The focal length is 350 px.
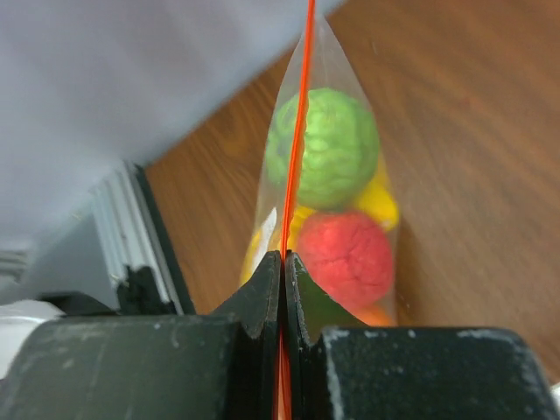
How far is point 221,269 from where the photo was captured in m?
0.456

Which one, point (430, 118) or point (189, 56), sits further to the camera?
point (189, 56)

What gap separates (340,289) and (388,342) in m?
0.166

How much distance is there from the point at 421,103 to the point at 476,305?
0.225 metres

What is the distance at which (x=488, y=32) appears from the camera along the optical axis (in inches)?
14.82

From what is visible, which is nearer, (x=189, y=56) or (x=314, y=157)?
(x=314, y=157)

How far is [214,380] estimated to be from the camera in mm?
31

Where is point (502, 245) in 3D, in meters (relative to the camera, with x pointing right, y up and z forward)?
(0.205, -0.029, 0.324)

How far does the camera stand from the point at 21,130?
1.501 ft

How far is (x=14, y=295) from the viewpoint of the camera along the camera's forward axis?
63.3 centimetres

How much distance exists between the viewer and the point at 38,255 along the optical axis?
63.2 centimetres

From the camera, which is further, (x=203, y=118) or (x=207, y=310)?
(x=203, y=118)

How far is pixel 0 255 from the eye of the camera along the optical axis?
0.609 meters

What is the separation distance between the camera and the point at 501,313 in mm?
312

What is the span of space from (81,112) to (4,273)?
0.359 m

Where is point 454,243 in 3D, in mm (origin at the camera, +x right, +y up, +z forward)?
(168, -28, 343)

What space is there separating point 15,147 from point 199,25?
1.005 feet

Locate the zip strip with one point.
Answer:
(296, 157)
